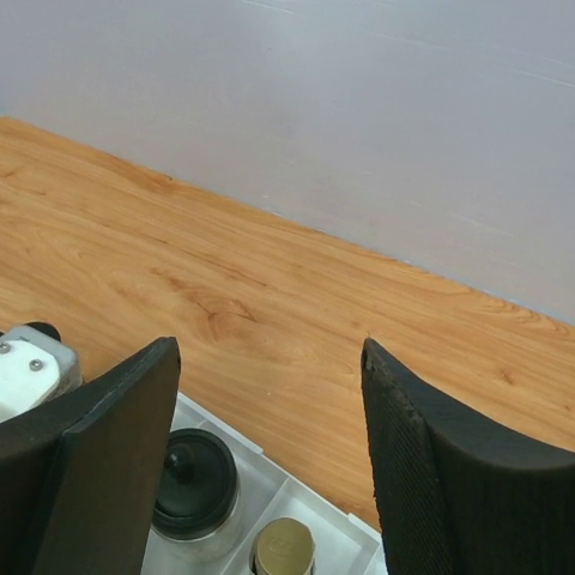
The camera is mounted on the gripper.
With respect to the gripper, is the black-lidded jar located on the left or on the right? Answer: left
Does the white tray at (277, 496) lie closer than 20 in to the tips of the claw? Answer: Yes.
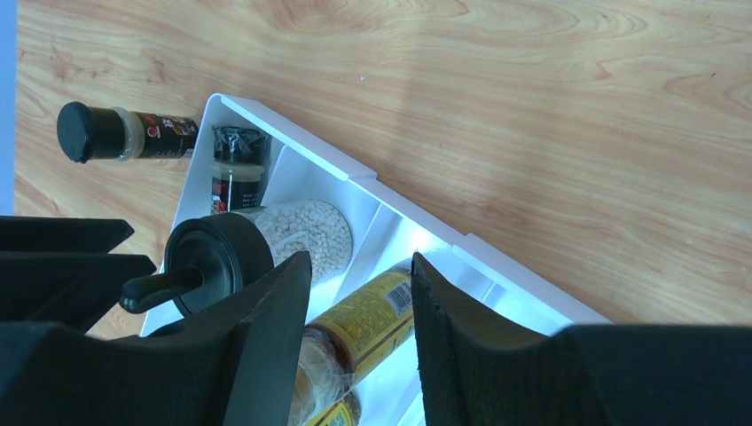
With respect to the gripper, is the black-lidded jar at (113, 133) located on the left or on the right? Answer: left
Does the white tray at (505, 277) lie closer than 2 in to the tips of the claw? Answer: No.
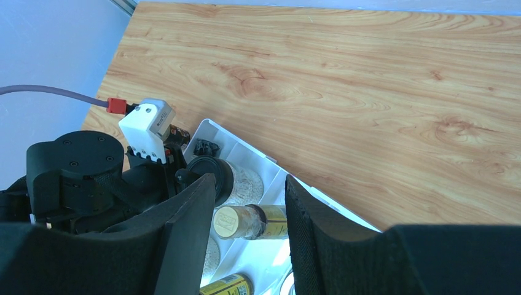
Does the white tray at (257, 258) lie closer than 20 in to the tips of the claw? Answer: Yes.
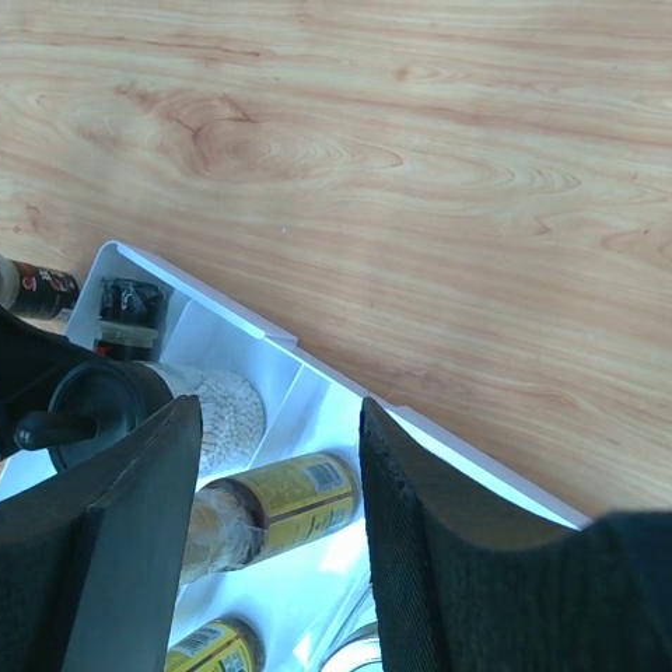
Does the white tray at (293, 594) lie closer than 20 in to the tips of the claw? Answer: Yes.
